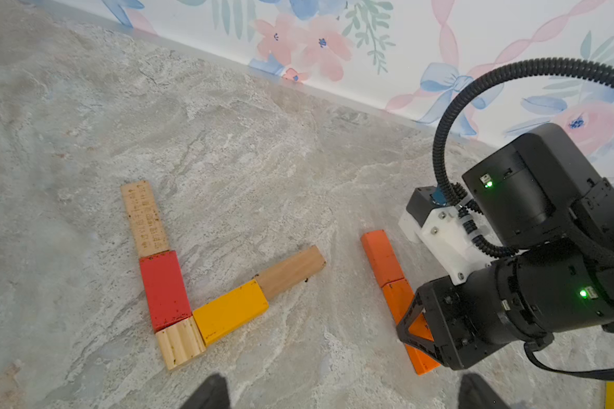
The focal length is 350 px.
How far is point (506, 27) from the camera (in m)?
0.514
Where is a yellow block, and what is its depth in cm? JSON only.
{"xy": [244, 304], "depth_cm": 31.6}
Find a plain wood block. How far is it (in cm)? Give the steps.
Pixel: (139, 201)
Edges: (135, 182), (154, 253)
Size in pixels = √((154 − 135)² + (253 − 182)²) = 73 px
Physical size ≈ 7.1 cm
Distance = focal length × physical size / size in pixels = 350 × 7.1 / 73 = 34.0 cm
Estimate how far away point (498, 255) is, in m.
0.294
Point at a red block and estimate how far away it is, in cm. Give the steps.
Pixel: (160, 267)
Edges: (155, 254), (173, 323)
Size in pixels = √((173 − 155)² + (323 − 254)²) = 71 px
Physical size ≈ 6.0 cm
Distance = focal length × physical size / size in pixels = 350 × 6.0 / 71 = 29.6 cm
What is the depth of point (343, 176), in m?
0.470
